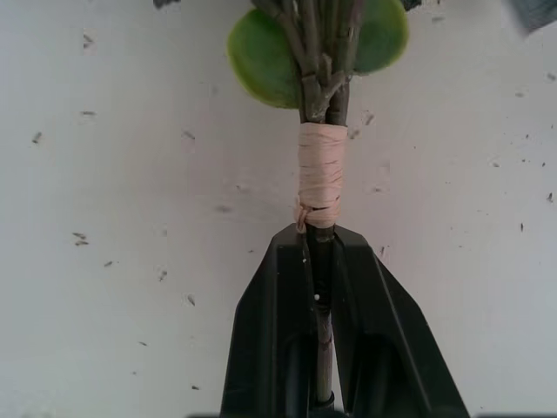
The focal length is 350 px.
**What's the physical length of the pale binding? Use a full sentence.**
The length of the pale binding is about 2.5 centimetres.

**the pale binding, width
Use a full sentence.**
Edge to edge, the pale binding spans 1.0 centimetres.

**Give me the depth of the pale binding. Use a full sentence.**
From the viewpoint of this photo, the pale binding is 8.2 centimetres away.

